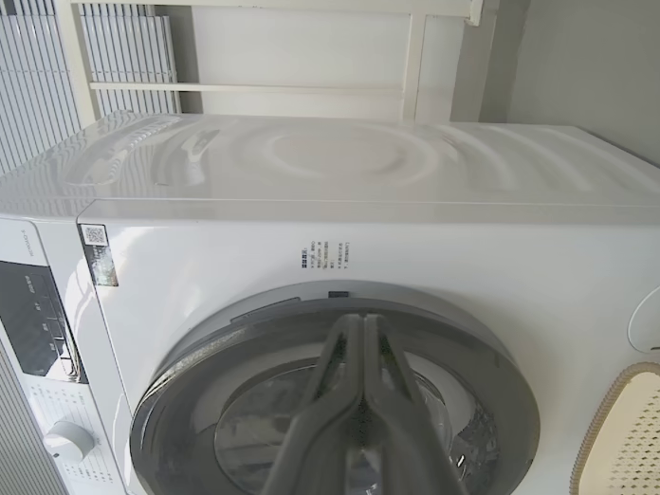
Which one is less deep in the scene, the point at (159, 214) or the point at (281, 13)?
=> point at (159, 214)
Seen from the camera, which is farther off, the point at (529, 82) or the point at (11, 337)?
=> point at (529, 82)
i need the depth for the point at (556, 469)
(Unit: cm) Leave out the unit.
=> 58.4
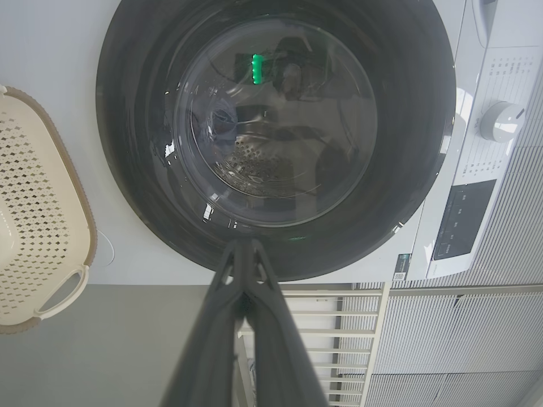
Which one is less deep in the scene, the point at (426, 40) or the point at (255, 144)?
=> point at (426, 40)
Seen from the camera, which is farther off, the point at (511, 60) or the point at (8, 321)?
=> point at (511, 60)
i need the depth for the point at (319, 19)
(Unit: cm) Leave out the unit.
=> 35.4
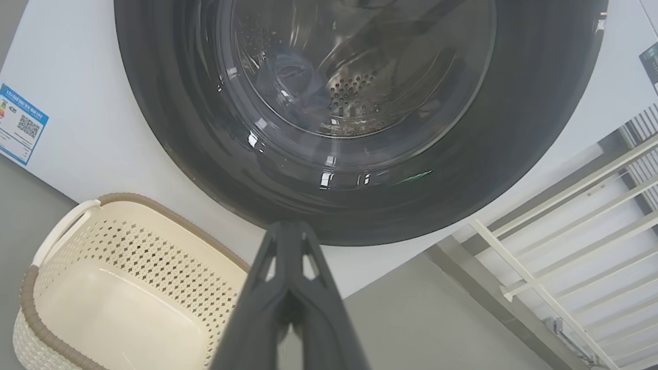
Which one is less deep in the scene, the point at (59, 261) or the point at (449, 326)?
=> point at (59, 261)
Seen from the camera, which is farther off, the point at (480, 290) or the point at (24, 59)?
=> point at (480, 290)
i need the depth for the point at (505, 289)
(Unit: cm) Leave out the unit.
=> 183.1
